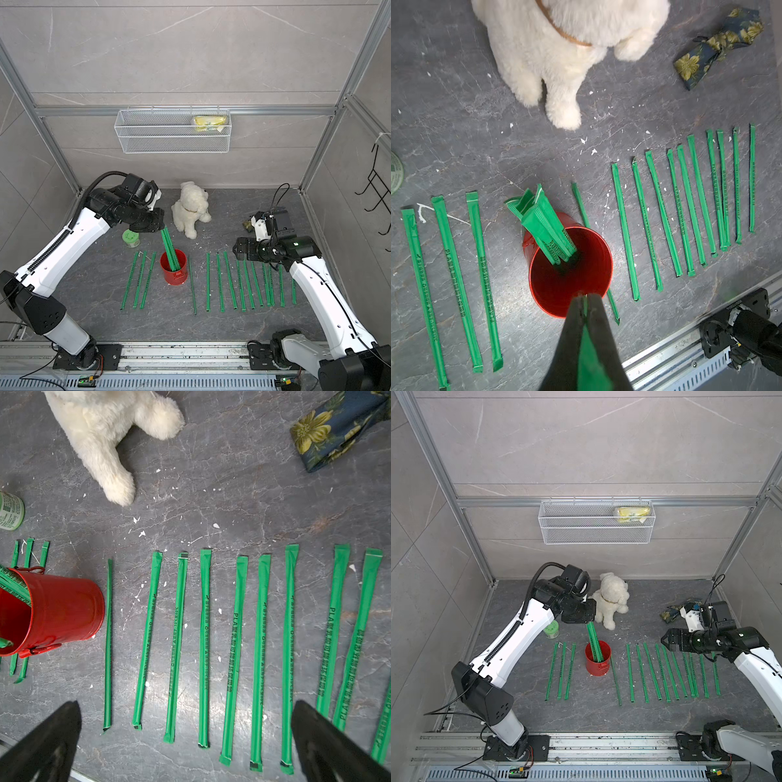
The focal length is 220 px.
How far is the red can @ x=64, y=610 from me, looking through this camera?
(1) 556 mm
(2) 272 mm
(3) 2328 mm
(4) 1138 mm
2
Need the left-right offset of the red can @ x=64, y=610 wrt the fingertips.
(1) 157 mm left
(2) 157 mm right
1
